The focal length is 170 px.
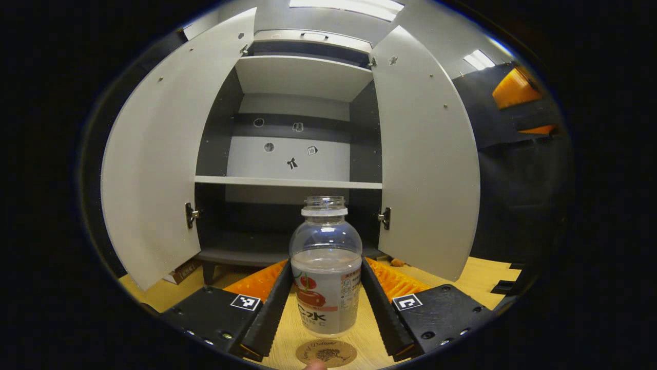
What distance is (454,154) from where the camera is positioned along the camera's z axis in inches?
7.96

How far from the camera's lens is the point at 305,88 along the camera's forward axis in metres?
0.535

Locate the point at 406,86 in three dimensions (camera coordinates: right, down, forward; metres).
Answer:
(0.186, -0.272, 0.284)

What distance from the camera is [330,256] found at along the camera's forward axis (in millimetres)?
109

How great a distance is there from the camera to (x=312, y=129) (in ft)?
1.982

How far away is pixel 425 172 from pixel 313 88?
54.4 cm

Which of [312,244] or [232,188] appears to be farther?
[232,188]

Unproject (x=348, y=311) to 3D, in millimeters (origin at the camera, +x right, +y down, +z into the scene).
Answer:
(19, 127, 107)

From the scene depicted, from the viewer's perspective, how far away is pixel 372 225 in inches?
17.17

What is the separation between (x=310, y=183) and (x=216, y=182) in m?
0.200

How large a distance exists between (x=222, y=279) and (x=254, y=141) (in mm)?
550

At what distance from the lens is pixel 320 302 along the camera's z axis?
10.4 centimetres

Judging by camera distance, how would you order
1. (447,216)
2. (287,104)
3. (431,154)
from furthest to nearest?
(287,104)
(431,154)
(447,216)

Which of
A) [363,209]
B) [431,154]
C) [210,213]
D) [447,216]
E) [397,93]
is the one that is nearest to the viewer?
[447,216]

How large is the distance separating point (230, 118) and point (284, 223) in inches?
18.88

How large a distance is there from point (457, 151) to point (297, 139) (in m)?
0.530

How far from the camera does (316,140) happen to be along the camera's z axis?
0.610 meters

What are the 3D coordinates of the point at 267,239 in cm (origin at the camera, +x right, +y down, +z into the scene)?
(-18.7, 18.3, 46.0)

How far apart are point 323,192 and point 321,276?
50.1 cm

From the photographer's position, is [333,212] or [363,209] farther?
[363,209]

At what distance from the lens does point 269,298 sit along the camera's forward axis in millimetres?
80

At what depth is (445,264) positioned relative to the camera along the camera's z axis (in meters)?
0.198
